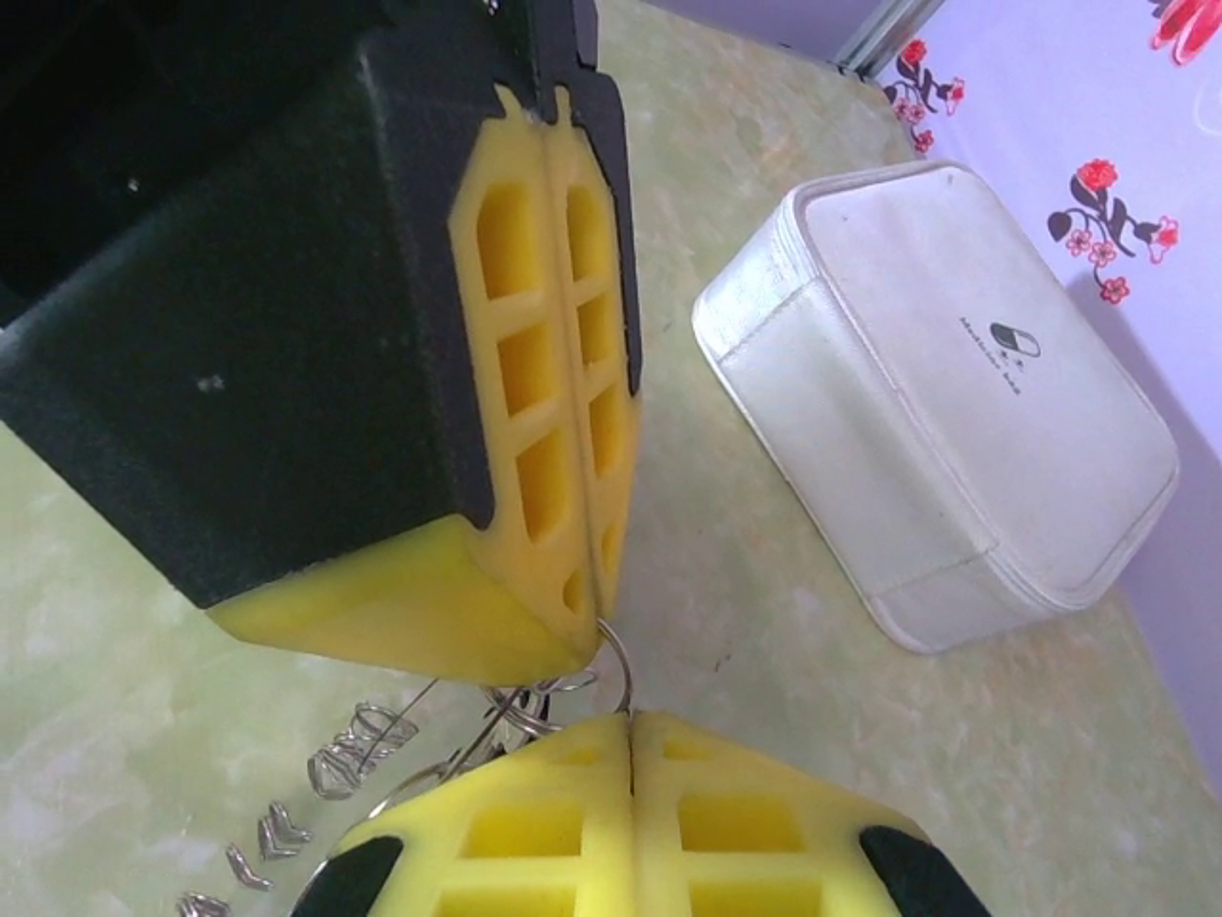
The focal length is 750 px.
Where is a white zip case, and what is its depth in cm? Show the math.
Location: (978, 459)
Edges: (803, 186), (1075, 608)
Apparent size = √((1075 − 803)² + (608 − 186)²) = 502 px
Real size ≈ 24.9 cm
Distance from the camera = focal length × real size / apparent size = 750 × 24.9 / 502 = 37.2 cm
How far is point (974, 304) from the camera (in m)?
0.421
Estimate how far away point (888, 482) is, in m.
0.369
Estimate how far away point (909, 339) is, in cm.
37.7
